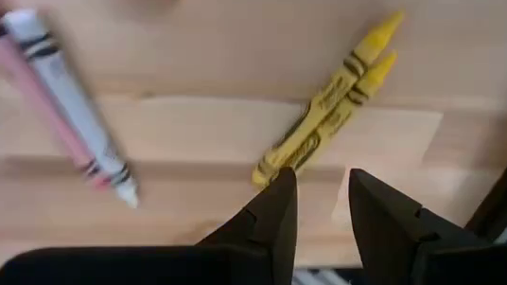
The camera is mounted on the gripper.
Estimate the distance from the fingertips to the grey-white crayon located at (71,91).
0.10 m.
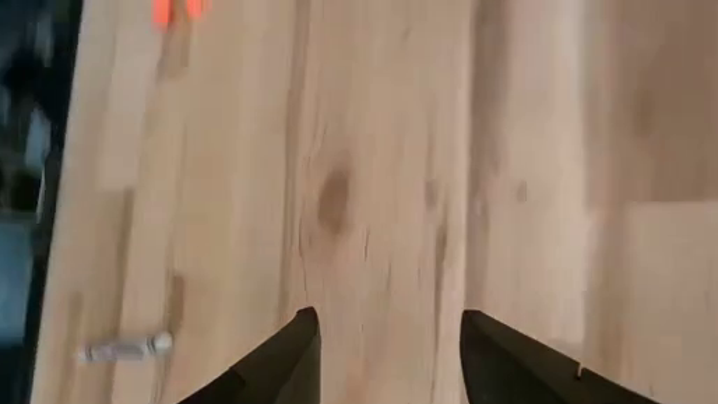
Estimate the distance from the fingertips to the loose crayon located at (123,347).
0.24 m.
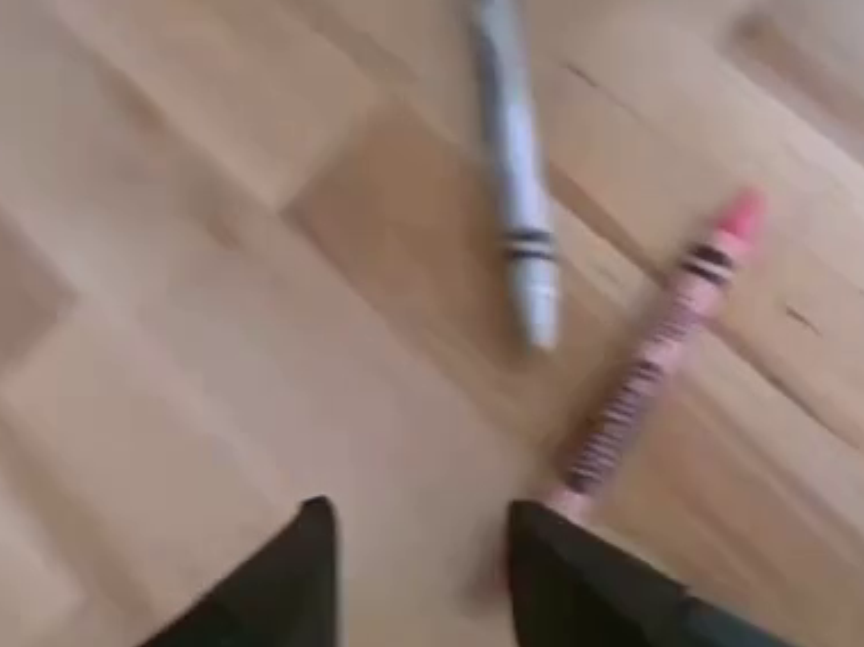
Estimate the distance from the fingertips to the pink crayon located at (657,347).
0.07 m.
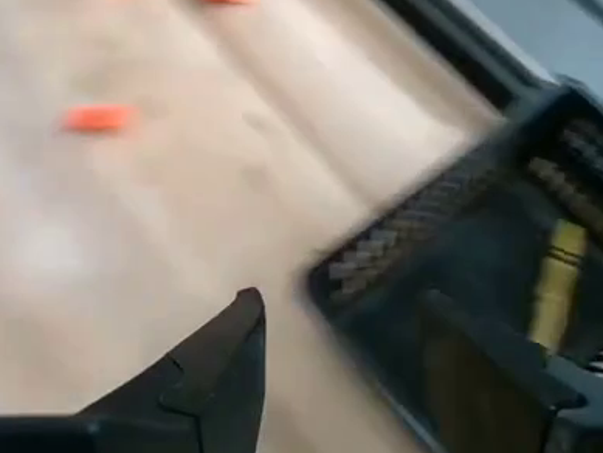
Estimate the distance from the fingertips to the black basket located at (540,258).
0.17 m.
